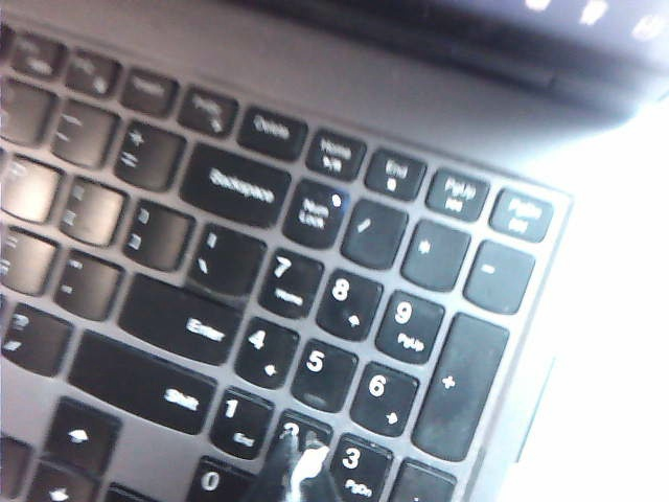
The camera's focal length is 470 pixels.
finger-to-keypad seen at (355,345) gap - 3 centimeters
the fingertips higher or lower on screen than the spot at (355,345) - lower
